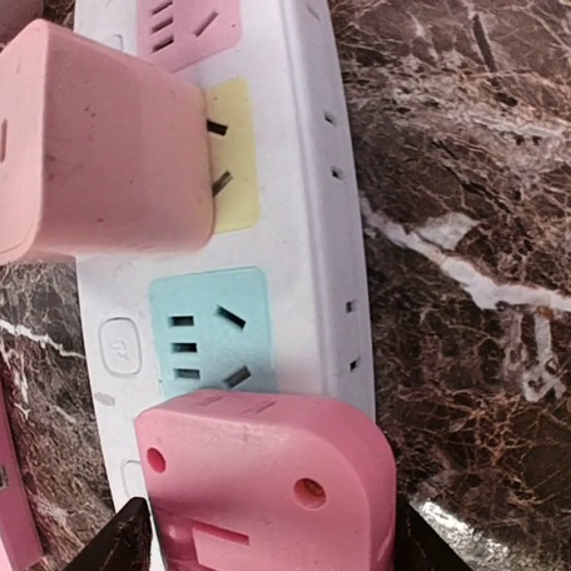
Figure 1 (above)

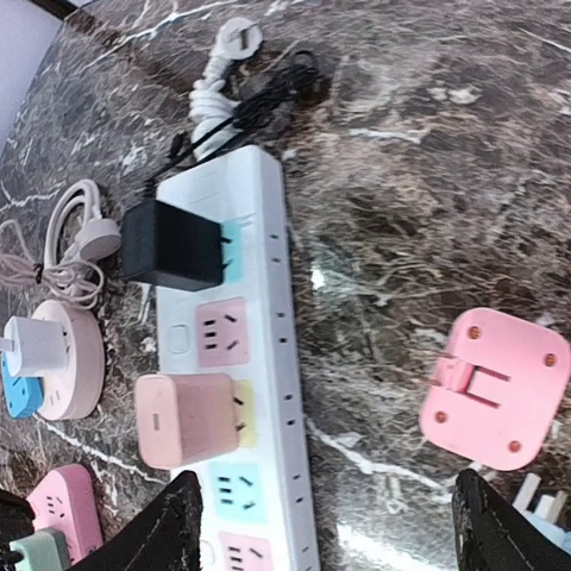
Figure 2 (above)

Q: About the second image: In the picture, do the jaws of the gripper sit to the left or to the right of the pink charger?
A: left
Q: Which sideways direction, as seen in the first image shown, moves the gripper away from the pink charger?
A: right
